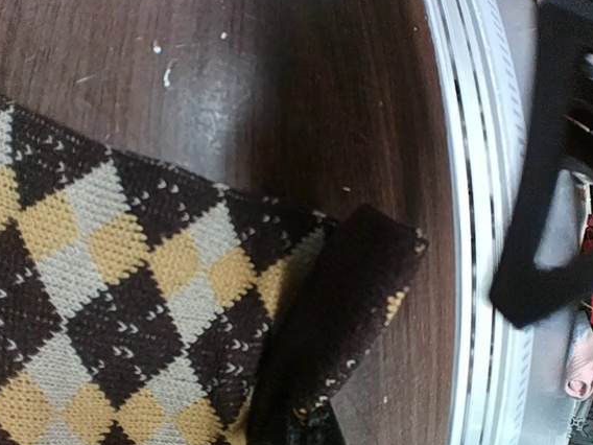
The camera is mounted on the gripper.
From the camera, how far is point (126, 344)? -> Approximately 6.7 cm.
From the camera, how far is point (560, 65)? -> Approximately 5.9 cm.
From the camera, how far is point (364, 374)? -> Approximately 11.9 cm.
From the camera, how far is point (200, 426)? -> Approximately 7.6 cm.
From the camera, how far is point (481, 33)? -> Approximately 20.6 cm.
From the camera, how far is point (424, 157)? -> Approximately 14.8 cm.
